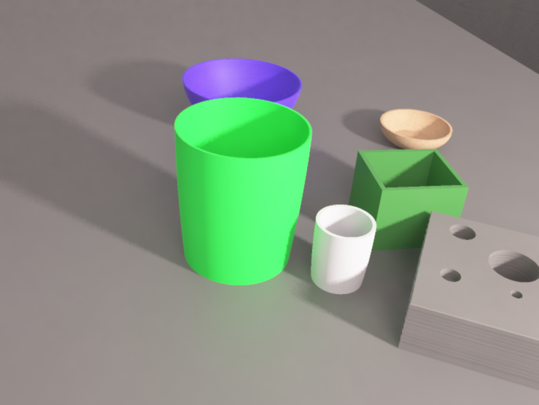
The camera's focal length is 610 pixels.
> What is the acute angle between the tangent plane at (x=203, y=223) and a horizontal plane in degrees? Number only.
87
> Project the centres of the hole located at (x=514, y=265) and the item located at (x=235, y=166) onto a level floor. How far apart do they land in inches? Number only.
8.5
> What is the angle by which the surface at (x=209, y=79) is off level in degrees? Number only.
66
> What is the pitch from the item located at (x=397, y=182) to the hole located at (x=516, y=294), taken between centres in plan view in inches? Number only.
5.8
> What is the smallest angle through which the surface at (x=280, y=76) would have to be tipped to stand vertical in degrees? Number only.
17
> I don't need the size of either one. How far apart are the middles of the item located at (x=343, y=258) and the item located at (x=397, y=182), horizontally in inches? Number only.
4.0
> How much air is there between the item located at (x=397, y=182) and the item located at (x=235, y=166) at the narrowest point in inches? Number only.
2.6
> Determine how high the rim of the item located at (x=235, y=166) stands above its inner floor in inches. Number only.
4.5
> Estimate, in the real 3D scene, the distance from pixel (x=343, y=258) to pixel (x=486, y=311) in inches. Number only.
4.2
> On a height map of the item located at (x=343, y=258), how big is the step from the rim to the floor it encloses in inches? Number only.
2.1
